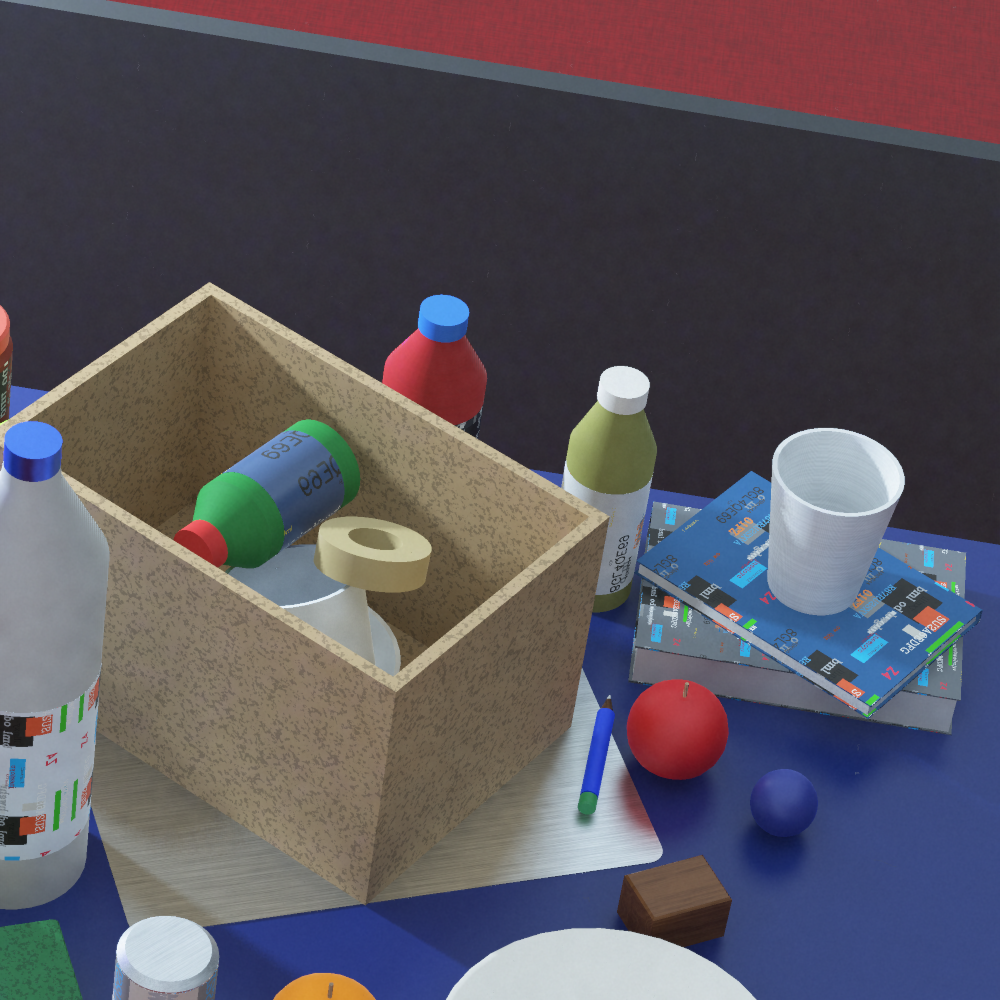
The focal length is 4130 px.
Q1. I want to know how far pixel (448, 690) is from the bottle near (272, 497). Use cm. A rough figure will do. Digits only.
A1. 17

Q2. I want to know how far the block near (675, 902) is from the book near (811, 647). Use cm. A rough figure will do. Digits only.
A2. 23

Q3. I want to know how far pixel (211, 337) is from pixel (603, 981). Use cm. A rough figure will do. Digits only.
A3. 47

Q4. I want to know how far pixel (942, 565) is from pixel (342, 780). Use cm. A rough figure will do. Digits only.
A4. 47

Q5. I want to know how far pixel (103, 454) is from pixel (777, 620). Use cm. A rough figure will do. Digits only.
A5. 42

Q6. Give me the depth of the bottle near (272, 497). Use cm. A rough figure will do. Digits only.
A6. 237

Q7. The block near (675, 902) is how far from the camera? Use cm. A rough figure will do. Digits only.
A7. 234

